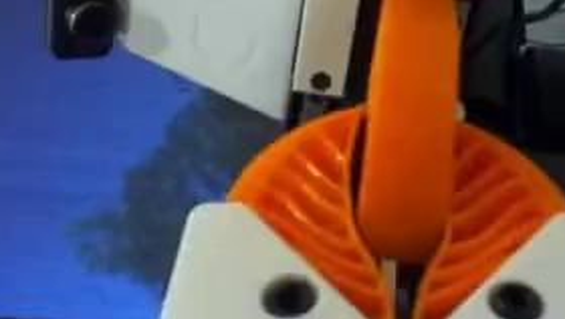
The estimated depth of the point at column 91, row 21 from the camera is 0.33 metres.
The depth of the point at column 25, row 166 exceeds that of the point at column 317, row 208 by 2.15 metres.
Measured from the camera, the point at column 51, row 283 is 2.16 metres away.
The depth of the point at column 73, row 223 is 2.22 metres.
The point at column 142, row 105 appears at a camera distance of 2.37 metres.
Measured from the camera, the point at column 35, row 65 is 2.42 metres away.
